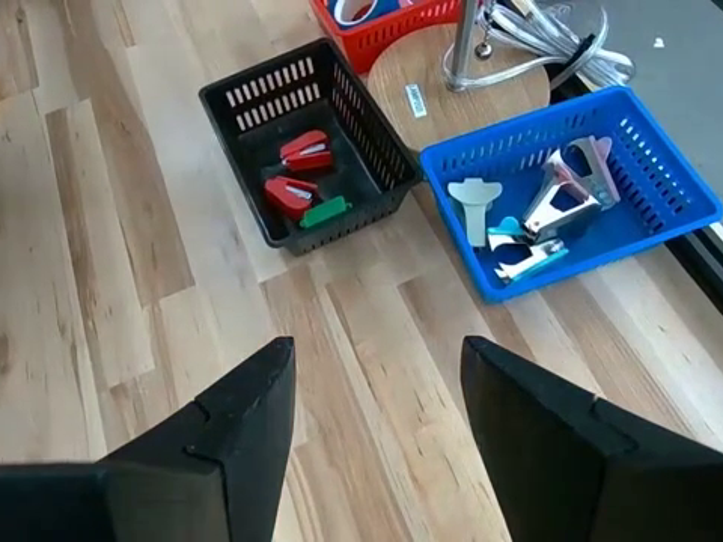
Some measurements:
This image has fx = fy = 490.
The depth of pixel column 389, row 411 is 31.6 cm.
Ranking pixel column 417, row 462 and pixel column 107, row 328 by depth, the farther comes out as pixel column 107, row 328.
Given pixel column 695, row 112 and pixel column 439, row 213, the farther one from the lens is pixel column 695, row 112.
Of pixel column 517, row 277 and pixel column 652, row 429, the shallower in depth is pixel column 652, row 429.
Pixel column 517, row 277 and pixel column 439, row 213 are 7.9 cm apart.
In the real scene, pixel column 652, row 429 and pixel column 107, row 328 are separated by 36.3 cm, point to point.
